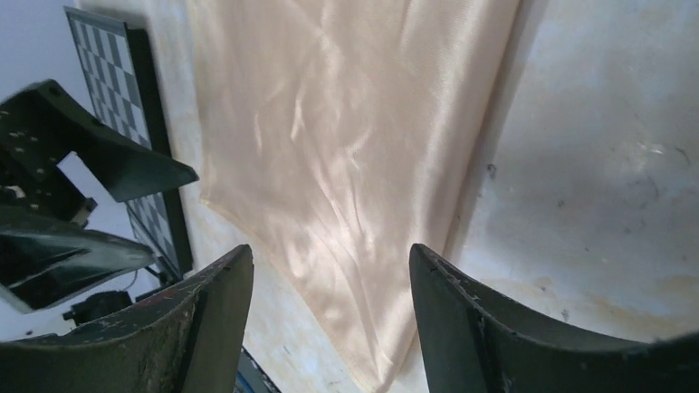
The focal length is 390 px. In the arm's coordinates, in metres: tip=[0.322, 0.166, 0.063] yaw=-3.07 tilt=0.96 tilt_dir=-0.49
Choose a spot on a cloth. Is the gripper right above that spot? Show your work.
Cloth: pixel (348, 64)
Spot straight below the gripper: (415, 216)
Offset right in the picture ≈ -0.045 m
Offset up in the picture ≈ 0.062 m
Picture right, in the arm's axes = (cos(yaw), sin(yaw)) = (cos(-3.07), sin(-3.07)) = (-0.997, -0.072)
Picture up, in the arm's axes = (-sin(yaw), cos(yaw)) = (0.072, -0.997)
Move = offset right · picture right + offset up · picture up = -0.045 · (-0.997, -0.072) + 0.062 · (0.072, -0.997) = (0.049, -0.059) m
Target = tip + move = (0.322, 0.166) + (0.049, -0.059) = (0.371, 0.107) m
Distance to move = √(0.049² + (-0.059)²) = 0.077 m
Lined up (within 0.02 m)? 0.077 ≥ 0.02, so no
